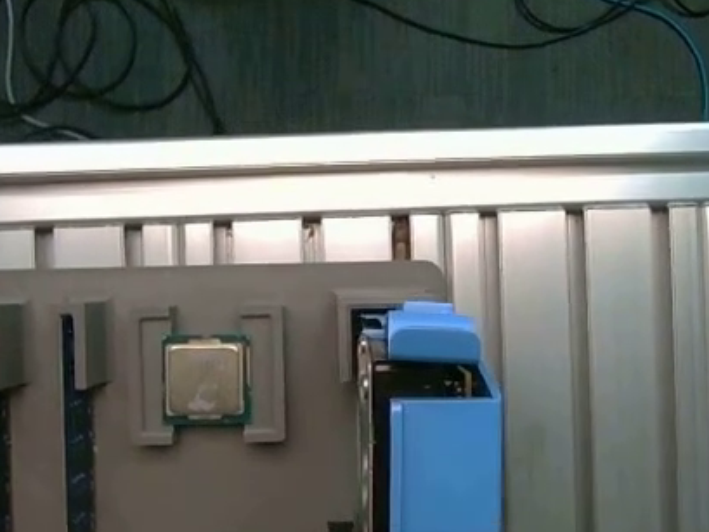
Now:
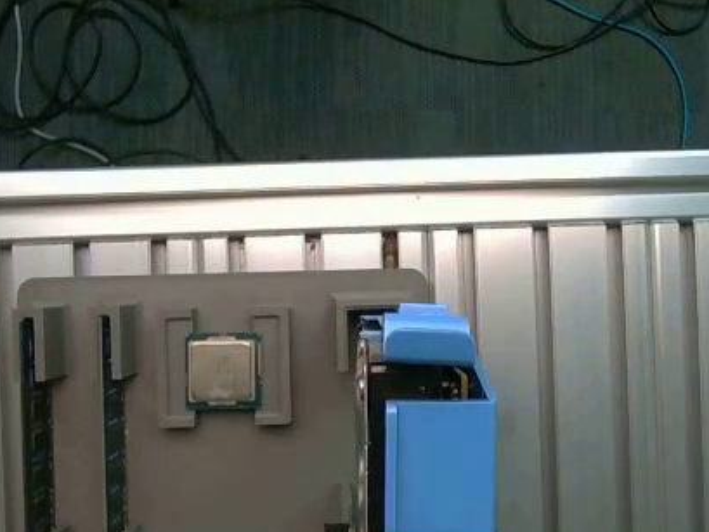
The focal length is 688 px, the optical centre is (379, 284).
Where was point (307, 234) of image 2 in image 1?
[305, 219]
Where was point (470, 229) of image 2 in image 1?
[493, 213]
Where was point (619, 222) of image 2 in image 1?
[666, 205]
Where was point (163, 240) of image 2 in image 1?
[139, 225]
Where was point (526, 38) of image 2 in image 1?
[539, 21]
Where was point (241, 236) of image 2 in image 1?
[229, 221]
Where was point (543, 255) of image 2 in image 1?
[577, 242]
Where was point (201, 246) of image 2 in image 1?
[183, 233]
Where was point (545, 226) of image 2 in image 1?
[579, 209]
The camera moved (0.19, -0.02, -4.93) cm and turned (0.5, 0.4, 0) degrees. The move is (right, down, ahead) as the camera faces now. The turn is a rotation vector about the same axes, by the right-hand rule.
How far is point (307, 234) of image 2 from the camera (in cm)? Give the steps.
Same point in image 1: (305, 219)
Lens distortion: small
With the camera's turn undone = (305, 219) rotated by (-0.5, -0.4, 0) degrees = (300, 225)
Parallax in y = 225 - 234 = -9 px, too small to triangulate
Estimated depth: about 35.8 cm
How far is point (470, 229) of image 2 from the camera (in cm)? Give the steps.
Same point in image 1: (493, 213)
Lens distortion: small
With the camera's turn undone = (493, 213) rotated by (-0.5, -0.4, 0) degrees = (488, 219)
Parallax in x = 488 - 470 = 18 px
Pixels from centre = 488 - 379 = 109 px
Depth = (focal length * move right - pixels from centre * move ahead) / parallax = (688 * 0.19 - 109 * (-4.93)) / 18 = (130.72 - (-537.37)) / 18 = 668.09 / 18 = 37.1 cm
